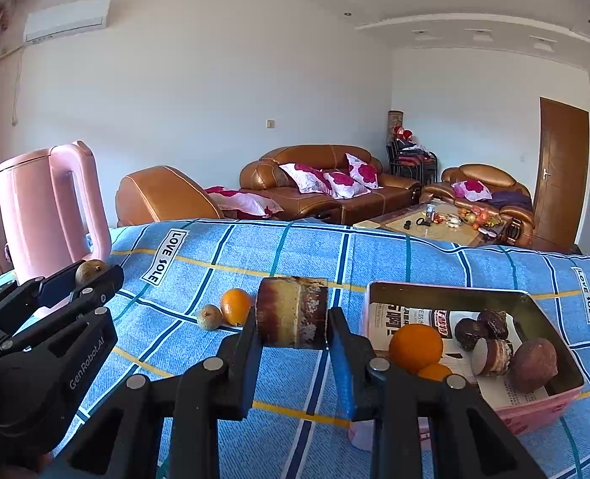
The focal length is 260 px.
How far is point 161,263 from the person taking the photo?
1.067ft

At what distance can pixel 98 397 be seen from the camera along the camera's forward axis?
5.49 inches

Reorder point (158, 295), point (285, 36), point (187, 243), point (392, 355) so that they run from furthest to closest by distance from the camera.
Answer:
point (285, 36) → point (187, 243) → point (158, 295) → point (392, 355)

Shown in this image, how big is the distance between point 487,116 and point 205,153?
3.91 metres

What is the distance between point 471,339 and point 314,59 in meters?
3.40

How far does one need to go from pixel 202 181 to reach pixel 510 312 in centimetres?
242.4

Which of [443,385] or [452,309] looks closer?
[443,385]

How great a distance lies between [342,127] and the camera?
325.5 centimetres

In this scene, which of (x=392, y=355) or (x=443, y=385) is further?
(x=392, y=355)

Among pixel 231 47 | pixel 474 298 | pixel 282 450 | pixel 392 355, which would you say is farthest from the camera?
pixel 231 47

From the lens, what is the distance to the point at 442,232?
4.617ft

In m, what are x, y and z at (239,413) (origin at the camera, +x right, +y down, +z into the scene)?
(-0.016, 0.050, 0.061)

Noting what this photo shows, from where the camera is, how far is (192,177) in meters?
2.21

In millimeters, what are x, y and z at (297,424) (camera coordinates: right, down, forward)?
(2, 130, 149)

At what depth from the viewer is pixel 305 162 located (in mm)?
2623

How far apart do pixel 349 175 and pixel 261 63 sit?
160.2 centimetres

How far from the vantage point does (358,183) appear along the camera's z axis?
2.61 metres

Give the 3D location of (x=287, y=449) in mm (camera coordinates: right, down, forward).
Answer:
(-4, 138, 130)

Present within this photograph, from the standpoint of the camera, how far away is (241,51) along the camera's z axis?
81.89 inches

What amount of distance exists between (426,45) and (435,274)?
4.71 metres

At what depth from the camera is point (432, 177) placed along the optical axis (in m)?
3.53

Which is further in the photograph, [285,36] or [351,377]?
[285,36]

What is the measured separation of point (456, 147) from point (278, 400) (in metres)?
4.31
